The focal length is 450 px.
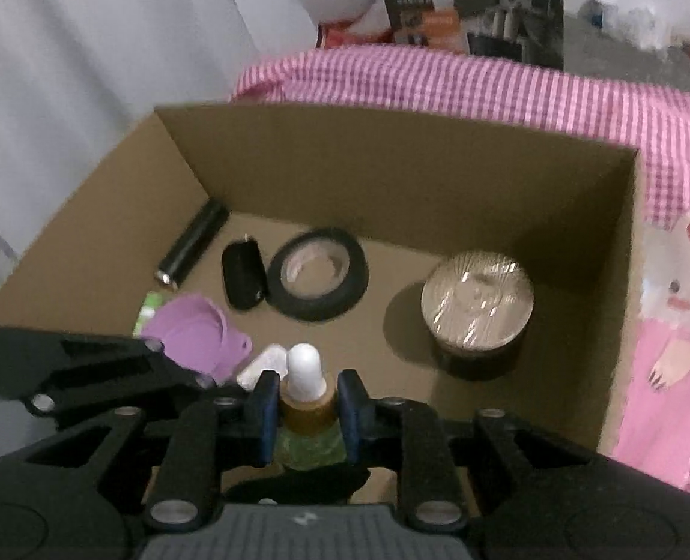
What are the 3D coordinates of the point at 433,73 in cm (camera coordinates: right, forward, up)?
(9.0, 40.3, 20.1)

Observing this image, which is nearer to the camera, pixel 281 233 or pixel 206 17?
pixel 281 233

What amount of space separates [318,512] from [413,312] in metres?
0.237

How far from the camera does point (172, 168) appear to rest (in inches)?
13.05

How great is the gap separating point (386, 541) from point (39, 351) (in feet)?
0.527

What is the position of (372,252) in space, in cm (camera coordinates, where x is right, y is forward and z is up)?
(2.0, 32.3, 2.0)

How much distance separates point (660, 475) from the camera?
188 millimetres

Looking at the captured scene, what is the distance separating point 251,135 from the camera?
0.289 m

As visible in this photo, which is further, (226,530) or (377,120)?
(377,120)

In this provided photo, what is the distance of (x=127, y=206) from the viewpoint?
304 millimetres

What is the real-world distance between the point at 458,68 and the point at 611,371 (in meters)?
0.358

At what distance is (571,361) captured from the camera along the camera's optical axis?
24.0 centimetres

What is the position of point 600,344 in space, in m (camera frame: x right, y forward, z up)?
(0.114, 0.176, -0.028)

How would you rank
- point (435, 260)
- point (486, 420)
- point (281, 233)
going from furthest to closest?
1. point (281, 233)
2. point (435, 260)
3. point (486, 420)

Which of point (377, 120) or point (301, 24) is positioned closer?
point (377, 120)

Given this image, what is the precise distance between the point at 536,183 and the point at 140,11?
50.26 inches

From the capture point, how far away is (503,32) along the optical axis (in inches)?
36.74

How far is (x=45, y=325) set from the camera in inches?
10.24

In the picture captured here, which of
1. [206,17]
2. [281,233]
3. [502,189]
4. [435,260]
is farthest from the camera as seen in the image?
[206,17]

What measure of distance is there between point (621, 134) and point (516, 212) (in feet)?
0.607

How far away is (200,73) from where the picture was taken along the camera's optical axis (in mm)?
1256

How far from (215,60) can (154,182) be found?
1150 millimetres

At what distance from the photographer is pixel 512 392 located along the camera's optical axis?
0.241m
